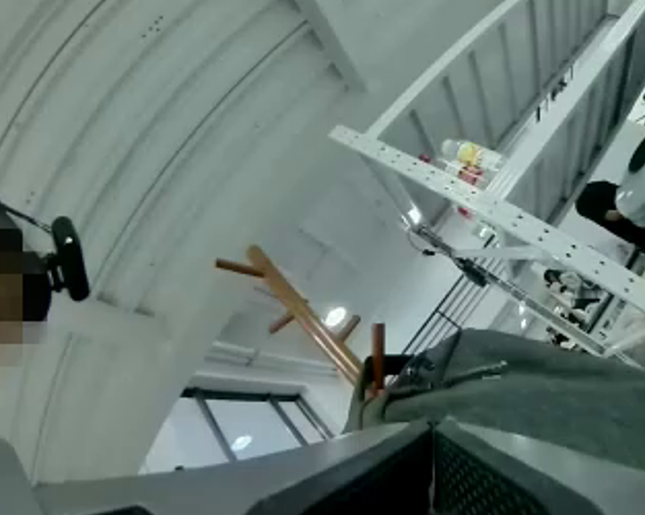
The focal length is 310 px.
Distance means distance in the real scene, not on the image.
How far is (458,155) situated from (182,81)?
1316 mm

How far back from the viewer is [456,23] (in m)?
1.852

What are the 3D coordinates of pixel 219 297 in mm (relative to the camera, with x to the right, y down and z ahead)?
(-579, 218, 1813)

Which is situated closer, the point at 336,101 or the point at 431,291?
the point at 336,101

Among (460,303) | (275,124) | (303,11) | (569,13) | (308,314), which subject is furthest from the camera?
(460,303)

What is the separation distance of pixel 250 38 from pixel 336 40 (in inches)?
16.51

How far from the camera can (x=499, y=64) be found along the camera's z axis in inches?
36.59

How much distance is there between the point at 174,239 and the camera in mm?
1726

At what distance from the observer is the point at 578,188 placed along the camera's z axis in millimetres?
907

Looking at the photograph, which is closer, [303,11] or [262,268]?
[262,268]

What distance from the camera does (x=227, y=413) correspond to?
4.610 metres

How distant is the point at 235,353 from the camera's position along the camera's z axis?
4.989 meters

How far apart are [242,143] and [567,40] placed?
5.776 ft

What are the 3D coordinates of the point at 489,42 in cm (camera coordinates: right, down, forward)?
(50.6, -75.3, 83.1)

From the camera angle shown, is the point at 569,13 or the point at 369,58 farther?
the point at 369,58

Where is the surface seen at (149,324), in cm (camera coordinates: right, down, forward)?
(-102.3, 37.1, 183.5)

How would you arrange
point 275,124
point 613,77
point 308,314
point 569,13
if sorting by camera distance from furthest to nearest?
point 275,124
point 569,13
point 613,77
point 308,314

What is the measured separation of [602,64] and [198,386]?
5.471 metres

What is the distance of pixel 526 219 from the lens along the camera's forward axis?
47.8cm

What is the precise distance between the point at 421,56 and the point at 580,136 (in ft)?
5.125

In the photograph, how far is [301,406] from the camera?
6.079 metres

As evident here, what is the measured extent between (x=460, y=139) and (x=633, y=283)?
0.889 metres

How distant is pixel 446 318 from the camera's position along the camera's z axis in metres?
5.813
